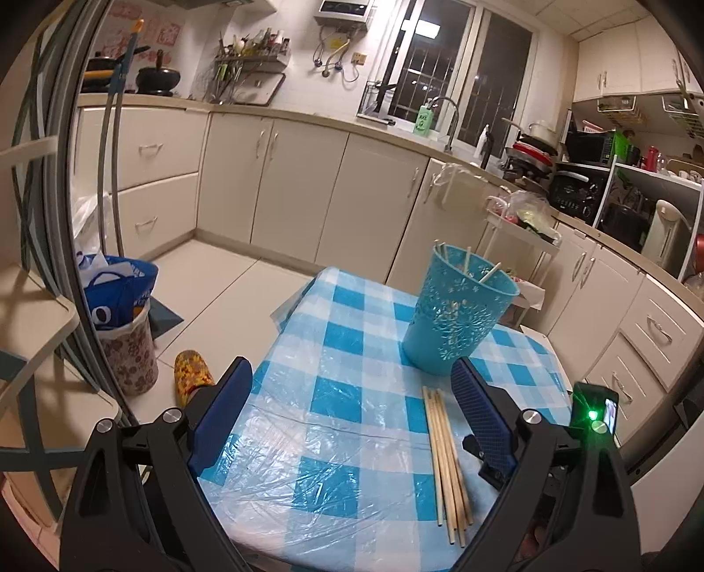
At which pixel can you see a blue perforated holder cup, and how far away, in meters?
(456, 310), 0.318 meters

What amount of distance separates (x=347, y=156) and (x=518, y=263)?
101.9 cm

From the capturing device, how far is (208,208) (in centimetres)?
132.6

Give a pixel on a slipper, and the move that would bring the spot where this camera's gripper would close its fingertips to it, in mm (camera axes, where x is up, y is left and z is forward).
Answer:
[191,370], offset (-187, 419, 471)

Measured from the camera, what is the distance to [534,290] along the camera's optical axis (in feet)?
3.147

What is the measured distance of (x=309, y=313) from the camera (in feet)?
1.359

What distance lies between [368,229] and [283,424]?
1.130 m

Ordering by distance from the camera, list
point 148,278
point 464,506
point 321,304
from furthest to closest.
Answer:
1. point 148,278
2. point 321,304
3. point 464,506

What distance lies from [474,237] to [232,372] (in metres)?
1.310

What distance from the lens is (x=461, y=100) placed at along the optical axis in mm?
1431

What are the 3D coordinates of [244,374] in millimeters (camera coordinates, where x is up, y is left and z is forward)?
(-38, 46, 107)

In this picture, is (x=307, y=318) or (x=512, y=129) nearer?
(x=307, y=318)

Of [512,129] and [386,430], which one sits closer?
[386,430]

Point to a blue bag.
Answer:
(116, 290)

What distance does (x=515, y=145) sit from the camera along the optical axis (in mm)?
1225

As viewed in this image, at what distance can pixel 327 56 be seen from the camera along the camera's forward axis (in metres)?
1.299

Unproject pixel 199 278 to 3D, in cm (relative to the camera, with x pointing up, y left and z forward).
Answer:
(3.5, 70.9, 113.4)

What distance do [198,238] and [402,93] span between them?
1.631 meters

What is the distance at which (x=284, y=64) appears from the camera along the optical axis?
1.312 metres

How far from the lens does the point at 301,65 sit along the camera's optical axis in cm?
135.2
